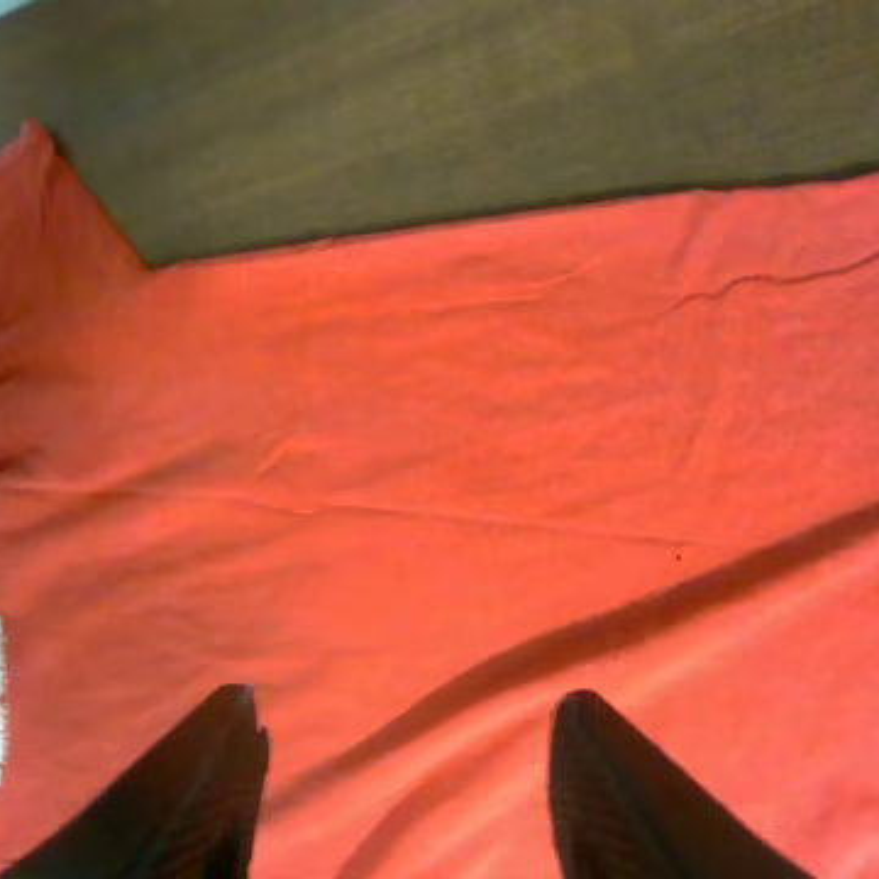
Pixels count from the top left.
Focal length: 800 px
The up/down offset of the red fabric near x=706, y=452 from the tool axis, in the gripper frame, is 7 cm down.
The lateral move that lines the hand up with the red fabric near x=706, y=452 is 12 cm right.
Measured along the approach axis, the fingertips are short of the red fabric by 22 cm.
